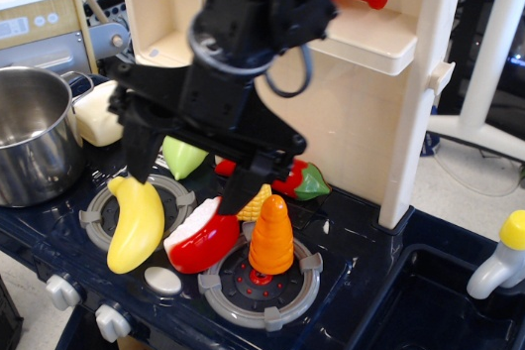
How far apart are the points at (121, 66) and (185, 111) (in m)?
0.040
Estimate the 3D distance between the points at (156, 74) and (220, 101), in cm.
4.3
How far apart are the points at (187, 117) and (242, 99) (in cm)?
3.2
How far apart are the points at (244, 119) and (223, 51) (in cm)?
5.1
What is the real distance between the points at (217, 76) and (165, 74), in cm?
4.5
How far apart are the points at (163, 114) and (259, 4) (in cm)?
10.0
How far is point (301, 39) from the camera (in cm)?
25.2
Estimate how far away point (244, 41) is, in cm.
24.2
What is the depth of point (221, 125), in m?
0.288
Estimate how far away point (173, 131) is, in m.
0.308
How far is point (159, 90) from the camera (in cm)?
29.1
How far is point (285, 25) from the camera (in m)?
0.236
